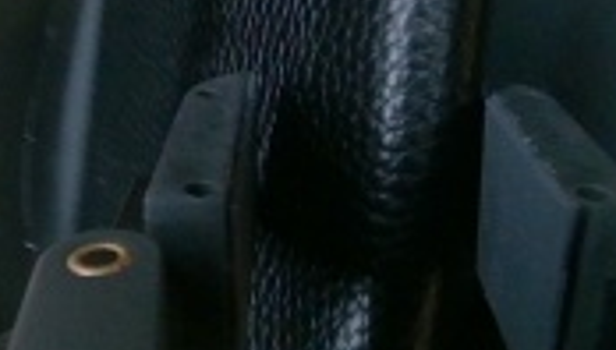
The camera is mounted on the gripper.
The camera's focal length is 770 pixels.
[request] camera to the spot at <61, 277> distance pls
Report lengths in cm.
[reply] 6.9
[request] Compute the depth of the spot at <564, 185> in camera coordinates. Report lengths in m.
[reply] 0.076
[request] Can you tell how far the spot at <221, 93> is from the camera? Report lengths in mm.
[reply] 100
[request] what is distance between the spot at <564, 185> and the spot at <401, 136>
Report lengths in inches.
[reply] 1.0
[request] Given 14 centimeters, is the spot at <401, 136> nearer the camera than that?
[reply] yes
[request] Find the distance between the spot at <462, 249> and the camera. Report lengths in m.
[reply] 0.106
